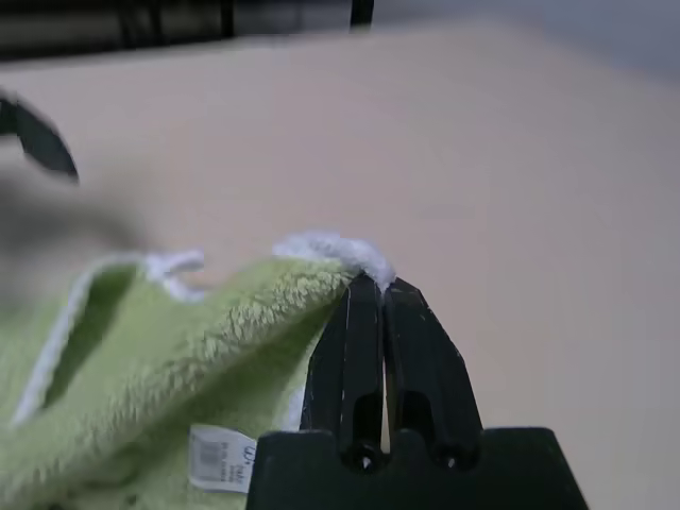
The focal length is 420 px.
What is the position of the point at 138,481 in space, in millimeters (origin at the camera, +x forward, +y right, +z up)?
(179, -84, -97)

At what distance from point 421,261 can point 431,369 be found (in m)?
0.27

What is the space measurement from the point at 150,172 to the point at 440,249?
27.7 centimetres

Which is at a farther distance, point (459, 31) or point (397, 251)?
point (459, 31)

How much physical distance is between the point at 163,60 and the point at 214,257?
16.19 inches

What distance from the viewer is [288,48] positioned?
2.224 ft

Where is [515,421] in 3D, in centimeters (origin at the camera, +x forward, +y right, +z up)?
(26.1, 11.3, -10.4)

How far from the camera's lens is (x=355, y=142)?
482 millimetres

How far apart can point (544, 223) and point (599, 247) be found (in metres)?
0.05

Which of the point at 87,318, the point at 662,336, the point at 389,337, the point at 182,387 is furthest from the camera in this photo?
the point at 662,336

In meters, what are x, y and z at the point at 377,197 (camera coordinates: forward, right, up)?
(0.412, 0.042, 0.057)

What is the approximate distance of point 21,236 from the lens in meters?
0.32

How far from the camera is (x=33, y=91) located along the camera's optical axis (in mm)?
479

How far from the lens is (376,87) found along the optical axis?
0.61 metres

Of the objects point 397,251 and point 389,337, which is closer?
point 389,337

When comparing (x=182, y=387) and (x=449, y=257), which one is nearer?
(x=182, y=387)

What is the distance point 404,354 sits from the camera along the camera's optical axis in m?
0.09

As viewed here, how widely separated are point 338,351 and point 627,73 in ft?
3.18

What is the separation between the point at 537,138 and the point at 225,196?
0.41m

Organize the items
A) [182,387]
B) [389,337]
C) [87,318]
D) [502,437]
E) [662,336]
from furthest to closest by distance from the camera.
[662,336] > [87,318] > [182,387] > [389,337] > [502,437]

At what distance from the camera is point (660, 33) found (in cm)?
74.1

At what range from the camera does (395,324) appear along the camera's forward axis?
9.9cm

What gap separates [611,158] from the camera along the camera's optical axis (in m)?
0.54
